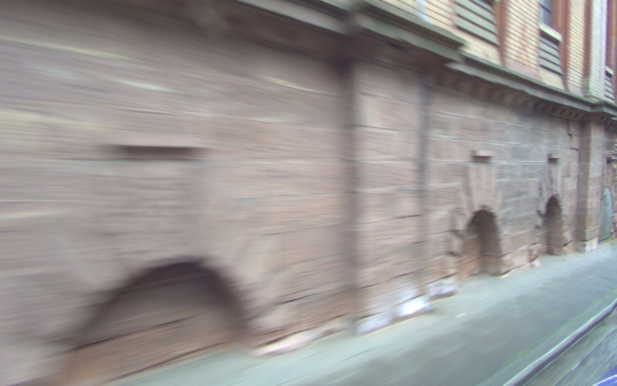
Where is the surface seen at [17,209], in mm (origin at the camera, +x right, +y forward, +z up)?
(-1556, 2021, -87)

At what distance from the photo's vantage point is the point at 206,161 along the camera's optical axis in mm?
2769

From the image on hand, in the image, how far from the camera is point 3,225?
1965 mm

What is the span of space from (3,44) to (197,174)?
1.25 metres

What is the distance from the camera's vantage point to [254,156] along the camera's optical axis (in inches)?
121

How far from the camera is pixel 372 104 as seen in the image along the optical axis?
3763 millimetres

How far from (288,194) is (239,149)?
1.95 feet

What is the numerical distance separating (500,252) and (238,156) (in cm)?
519

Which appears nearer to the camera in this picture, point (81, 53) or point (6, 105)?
point (6, 105)

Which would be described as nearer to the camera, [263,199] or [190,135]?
[190,135]

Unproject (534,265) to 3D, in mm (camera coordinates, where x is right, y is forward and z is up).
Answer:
(4134, 7318, -1273)

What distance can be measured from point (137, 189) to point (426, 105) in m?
3.24

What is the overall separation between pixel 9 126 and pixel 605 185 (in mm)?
13083

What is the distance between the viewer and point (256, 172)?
3076 mm

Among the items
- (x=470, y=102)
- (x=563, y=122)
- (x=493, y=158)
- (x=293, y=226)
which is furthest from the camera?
(x=563, y=122)

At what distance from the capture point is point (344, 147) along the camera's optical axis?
377 centimetres

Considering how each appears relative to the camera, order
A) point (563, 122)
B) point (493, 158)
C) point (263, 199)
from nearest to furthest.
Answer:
point (263, 199), point (493, 158), point (563, 122)

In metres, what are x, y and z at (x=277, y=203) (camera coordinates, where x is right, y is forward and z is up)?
(-0.26, 3.21, -0.09)

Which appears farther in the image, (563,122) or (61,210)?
(563,122)

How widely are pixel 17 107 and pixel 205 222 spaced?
4.09 ft

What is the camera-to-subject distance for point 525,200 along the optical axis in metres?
6.98

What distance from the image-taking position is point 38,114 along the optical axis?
2082mm

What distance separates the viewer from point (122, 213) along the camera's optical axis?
235 centimetres
